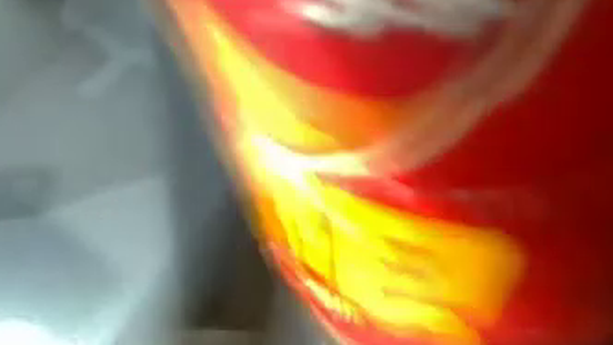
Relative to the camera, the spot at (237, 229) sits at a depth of 21.6 centimetres.
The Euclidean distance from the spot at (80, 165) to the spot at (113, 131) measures 1.7 centimetres.
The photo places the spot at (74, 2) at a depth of 27.3 centimetres.
